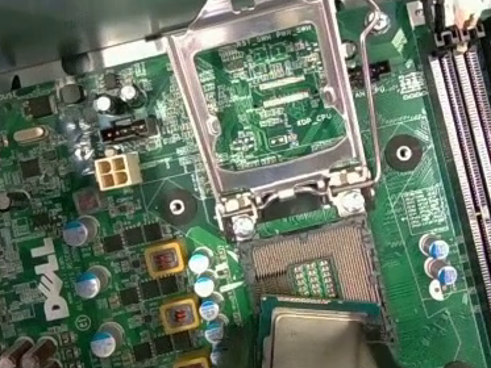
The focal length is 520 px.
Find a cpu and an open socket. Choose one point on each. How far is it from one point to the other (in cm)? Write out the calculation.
Cpu: at (315, 363), depth ≈ 16.0 cm
Open socket: at (302, 274), depth ≈ 16.5 cm
Offset in the image plane ≈ 2.7 cm
Depth offset = 16.5 - 16.0 = 0.5 cm
Distance = √(offset in the image plane² + depth offset²) = √(2.7² + 0.5²) = 2.7 cm
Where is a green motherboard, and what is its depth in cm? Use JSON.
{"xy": [25, 213], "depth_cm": 16.8}
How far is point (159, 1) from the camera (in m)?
0.144
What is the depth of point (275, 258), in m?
0.165
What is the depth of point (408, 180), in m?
0.168
